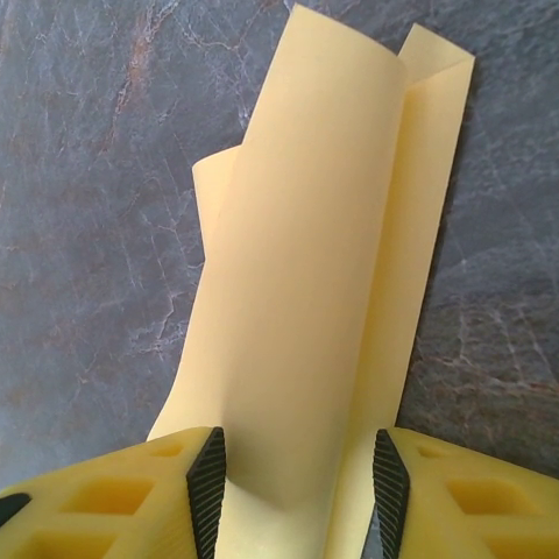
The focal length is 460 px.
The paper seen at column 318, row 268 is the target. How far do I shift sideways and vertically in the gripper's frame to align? right by 0.3 cm / up by 3.6 cm
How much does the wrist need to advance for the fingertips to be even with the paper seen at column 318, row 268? approximately 0.9 cm
